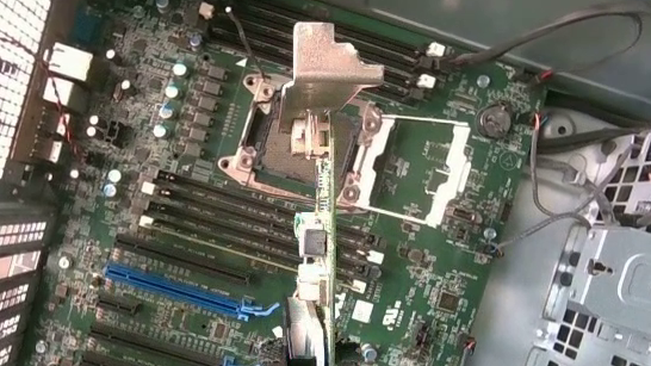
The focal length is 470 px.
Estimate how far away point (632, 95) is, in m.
0.302
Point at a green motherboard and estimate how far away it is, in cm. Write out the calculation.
Pixel: (407, 304)
Edges: (53, 169), (482, 293)
Apparent size = √((482 − 53)² + (293 − 169)²) = 447 px
Real size ≈ 29.4 cm
Depth = focal length × real size ÷ apparent size = 470 × 29.4 ÷ 447 = 30.9 cm
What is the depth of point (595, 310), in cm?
23.6
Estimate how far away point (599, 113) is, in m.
0.327
